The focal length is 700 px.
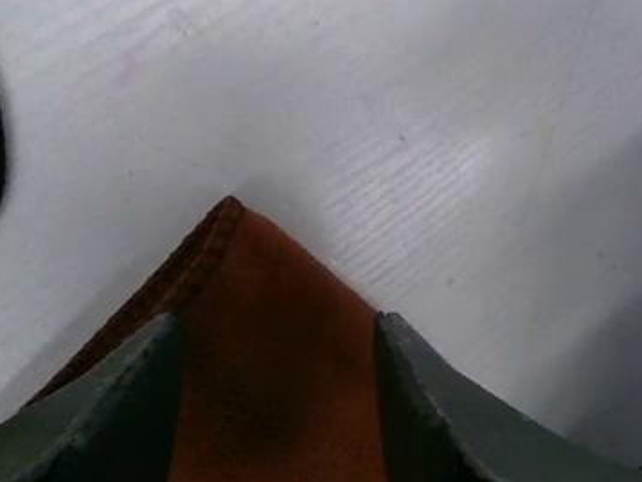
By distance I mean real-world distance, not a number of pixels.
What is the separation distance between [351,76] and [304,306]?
0.196 ft

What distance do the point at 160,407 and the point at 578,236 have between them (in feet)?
0.427

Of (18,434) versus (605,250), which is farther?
(605,250)

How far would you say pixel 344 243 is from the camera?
188 millimetres

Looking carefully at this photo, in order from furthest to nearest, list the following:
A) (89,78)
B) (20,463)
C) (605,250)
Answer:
(605,250), (89,78), (20,463)

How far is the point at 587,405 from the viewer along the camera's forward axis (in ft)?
0.704

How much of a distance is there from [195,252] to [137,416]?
7.2cm

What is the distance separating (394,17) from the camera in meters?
0.175

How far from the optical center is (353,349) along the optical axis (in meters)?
0.183

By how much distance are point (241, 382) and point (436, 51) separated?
0.098 metres

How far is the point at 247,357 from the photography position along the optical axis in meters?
0.174

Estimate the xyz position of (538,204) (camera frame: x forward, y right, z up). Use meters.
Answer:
(0.195, 0.061, 0.010)

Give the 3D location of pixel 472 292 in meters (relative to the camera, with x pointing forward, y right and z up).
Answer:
(0.198, 0.042, -0.014)

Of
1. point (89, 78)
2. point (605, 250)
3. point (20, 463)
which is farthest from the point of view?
point (605, 250)

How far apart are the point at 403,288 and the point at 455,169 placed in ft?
0.116

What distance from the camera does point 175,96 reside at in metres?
0.172

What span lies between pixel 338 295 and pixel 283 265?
18 millimetres

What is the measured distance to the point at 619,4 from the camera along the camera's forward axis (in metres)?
0.185

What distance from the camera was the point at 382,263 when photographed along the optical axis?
0.629 feet

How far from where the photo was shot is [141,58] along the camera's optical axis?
16.8 cm

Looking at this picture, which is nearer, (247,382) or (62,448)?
(62,448)

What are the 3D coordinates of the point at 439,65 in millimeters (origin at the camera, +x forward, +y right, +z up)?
(181, 31, 46)

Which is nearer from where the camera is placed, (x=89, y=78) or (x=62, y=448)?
(x=62, y=448)
